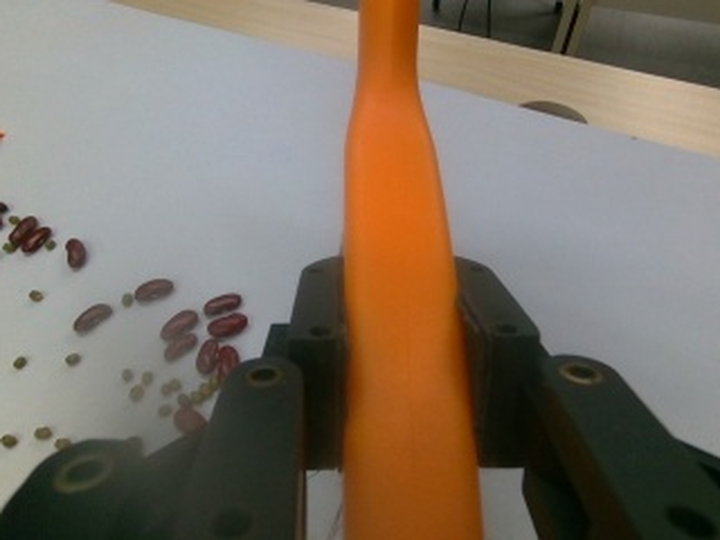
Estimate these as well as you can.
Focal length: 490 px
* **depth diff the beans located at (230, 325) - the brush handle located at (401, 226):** 12.1 centimetres.
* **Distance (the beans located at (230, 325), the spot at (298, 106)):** 15.3 centimetres.
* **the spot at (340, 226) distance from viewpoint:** 23.4 centimetres.
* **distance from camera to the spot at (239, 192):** 25.0 centimetres.
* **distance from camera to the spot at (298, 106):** 29.2 centimetres.
